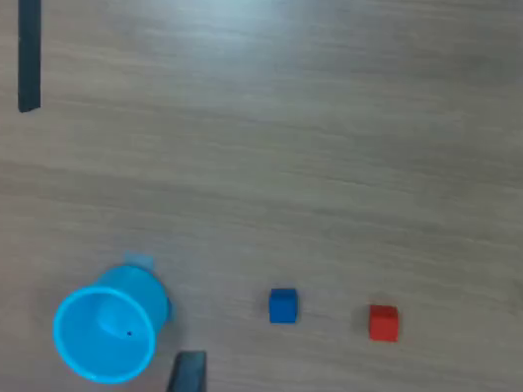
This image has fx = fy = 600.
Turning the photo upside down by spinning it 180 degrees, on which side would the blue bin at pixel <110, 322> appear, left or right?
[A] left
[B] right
[B]

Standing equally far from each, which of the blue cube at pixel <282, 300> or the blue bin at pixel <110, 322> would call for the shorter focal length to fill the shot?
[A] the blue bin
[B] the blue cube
[A]

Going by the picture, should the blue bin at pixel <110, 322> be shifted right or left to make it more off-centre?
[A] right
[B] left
[B]

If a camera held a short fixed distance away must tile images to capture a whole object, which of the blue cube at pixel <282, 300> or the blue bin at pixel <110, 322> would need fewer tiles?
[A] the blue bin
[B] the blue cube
[B]

